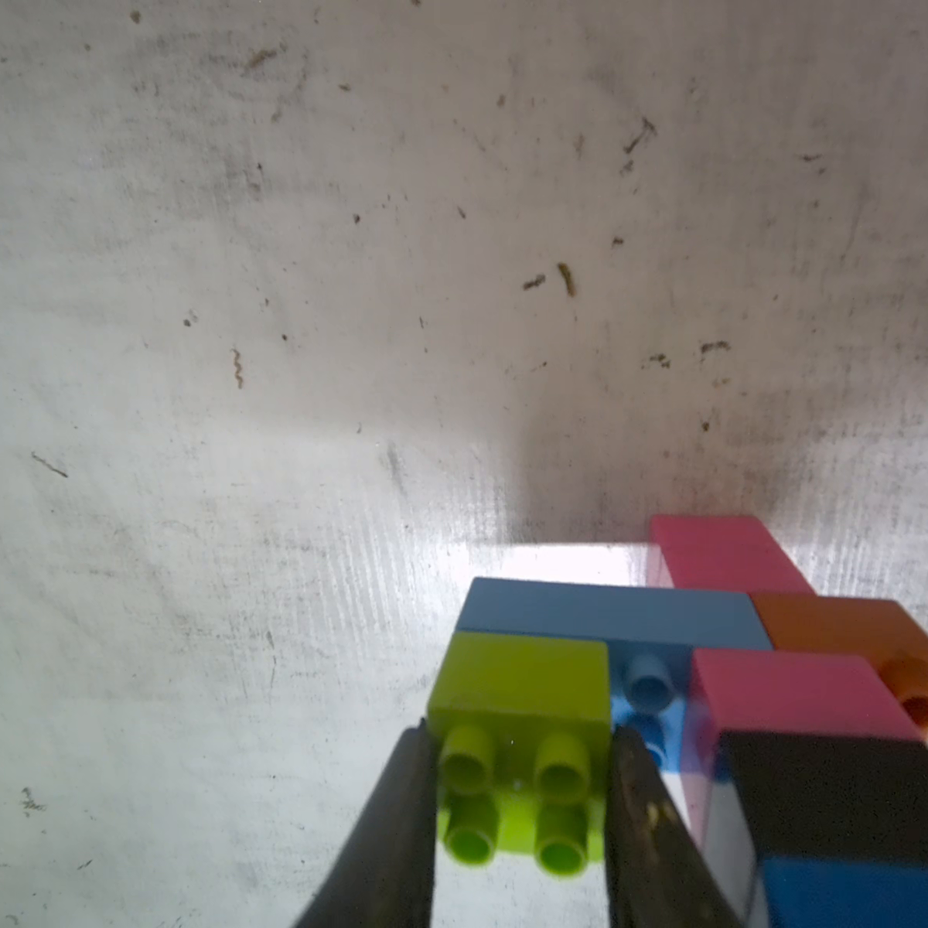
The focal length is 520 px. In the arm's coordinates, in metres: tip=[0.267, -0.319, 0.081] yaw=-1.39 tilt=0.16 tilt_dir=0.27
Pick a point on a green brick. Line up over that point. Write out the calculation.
Green brick: pixel (521, 689)
Spot straight below the gripper: (521, 755)
Offset right in the image ≈ 0.001 m
Offset up in the image ≈ 0.014 m
Image right, in the arm's axes = (cos(yaw), sin(yaw)) = (cos(-1.39), sin(-1.39)) = (0.180, -0.984)
Image up, in the arm's axes = (-sin(yaw), cos(yaw)) = (0.984, 0.180)
Move = offset right · image right + offset up · image up = 0.001 · (0.180, -0.984) + 0.014 · (0.984, 0.180) = (0.014, 0.002) m
Target = tip + move = (0.267, -0.319) + (0.014, 0.002) = (0.281, -0.317) m
Length of the move = √(0.014² + 0.002²) = 0.014 m
Already lined up (within 0.02 m)? 0.014 < 0.02, so yes
